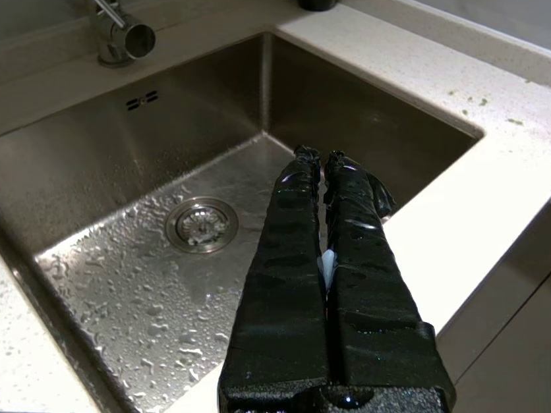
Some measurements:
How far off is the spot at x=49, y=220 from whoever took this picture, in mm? 593 millimetres
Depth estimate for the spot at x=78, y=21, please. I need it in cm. 58.8 centimetres
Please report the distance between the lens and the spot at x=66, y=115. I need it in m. 0.540 metres
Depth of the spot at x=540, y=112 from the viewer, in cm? 55.6 centimetres
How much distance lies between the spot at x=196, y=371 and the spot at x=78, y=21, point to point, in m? 0.487 metres
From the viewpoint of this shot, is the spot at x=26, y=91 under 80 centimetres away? yes
